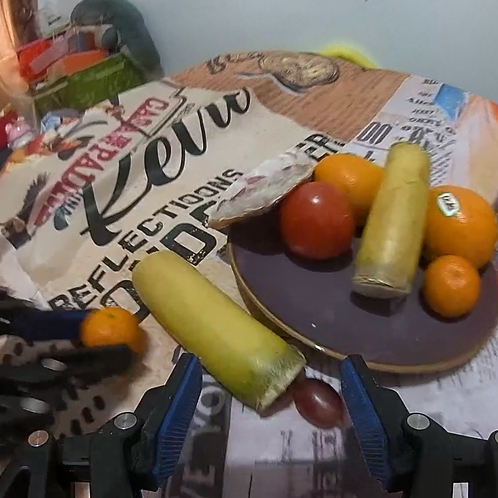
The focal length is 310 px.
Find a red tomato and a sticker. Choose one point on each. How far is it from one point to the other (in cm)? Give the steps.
Red tomato: pixel (318, 224), depth: about 17.3 cm
Sticker: pixel (449, 206), depth: about 16.8 cm
Difference across the image: about 8.7 cm
Depth difference = 17.3 - 16.8 = 0.5 cm
Straight-line distance = sqrt(difference across the image^2 + depth difference^2) = sqrt(8.7^2 + 0.5^2) = 8.7 cm
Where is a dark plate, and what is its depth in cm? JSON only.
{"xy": [307, 299], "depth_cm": 17.7}
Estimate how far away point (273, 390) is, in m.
0.127
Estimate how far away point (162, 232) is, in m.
0.222
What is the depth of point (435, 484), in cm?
5.1
